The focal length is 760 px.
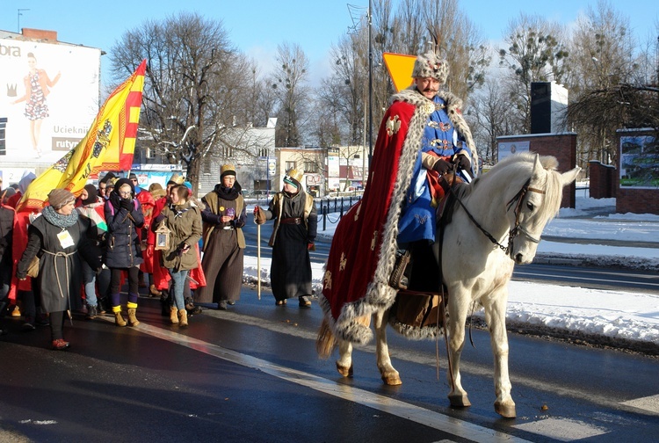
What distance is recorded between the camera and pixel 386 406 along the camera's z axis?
5707mm

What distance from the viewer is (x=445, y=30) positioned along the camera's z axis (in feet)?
138

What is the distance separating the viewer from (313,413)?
18.2ft

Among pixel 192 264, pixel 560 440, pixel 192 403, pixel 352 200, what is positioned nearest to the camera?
pixel 560 440

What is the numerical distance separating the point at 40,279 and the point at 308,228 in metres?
3.99

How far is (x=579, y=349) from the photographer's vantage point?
25.8ft

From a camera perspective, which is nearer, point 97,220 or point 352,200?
point 97,220

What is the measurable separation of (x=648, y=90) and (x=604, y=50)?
3674 centimetres

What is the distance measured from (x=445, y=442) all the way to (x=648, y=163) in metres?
30.2

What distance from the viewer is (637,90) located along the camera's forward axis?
1008 inches

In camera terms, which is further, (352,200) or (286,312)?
(352,200)

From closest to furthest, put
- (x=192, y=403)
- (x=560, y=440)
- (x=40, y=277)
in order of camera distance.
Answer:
(x=560, y=440)
(x=192, y=403)
(x=40, y=277)

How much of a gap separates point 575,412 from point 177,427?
288cm

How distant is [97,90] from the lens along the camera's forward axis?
165ft

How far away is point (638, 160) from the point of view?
33.4m

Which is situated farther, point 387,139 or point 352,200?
point 352,200

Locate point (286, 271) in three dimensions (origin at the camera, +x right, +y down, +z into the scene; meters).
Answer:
(-0.61, 0.71, 10.84)

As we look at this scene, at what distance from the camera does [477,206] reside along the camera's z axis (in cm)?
545

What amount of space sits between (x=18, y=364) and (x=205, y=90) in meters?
48.7

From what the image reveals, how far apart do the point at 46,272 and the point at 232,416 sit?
11.8ft

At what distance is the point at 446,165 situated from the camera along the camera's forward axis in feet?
18.7

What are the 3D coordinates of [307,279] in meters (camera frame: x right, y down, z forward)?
(-0.31, 0.83, 10.94)

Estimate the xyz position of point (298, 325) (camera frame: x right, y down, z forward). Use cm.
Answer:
(-39, 129, 936)
